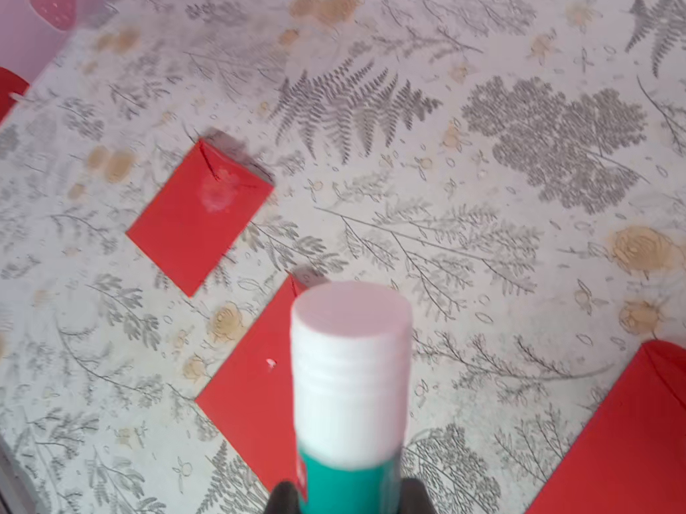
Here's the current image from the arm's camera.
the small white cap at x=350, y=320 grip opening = 1.9 cm
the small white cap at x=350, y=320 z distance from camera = 7.2 cm
